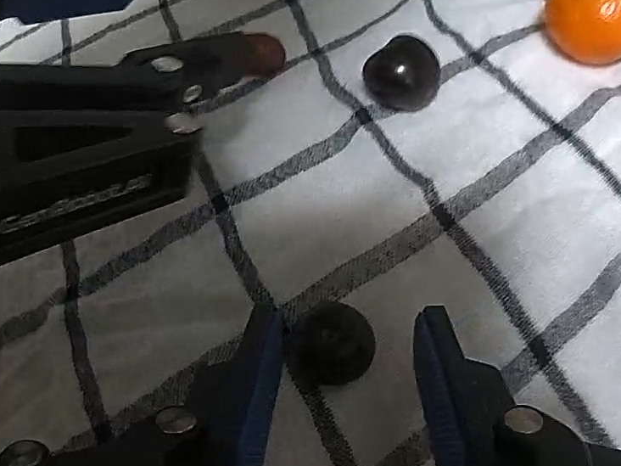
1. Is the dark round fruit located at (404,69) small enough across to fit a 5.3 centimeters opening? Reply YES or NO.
YES.
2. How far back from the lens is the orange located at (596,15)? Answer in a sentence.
The photo places the orange located at (596,15) at a depth of 18.3 centimeters.
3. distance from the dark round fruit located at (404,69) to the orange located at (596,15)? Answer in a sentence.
The real-world distance between the dark round fruit located at (404,69) and the orange located at (596,15) is approximately 8.3 centimeters.
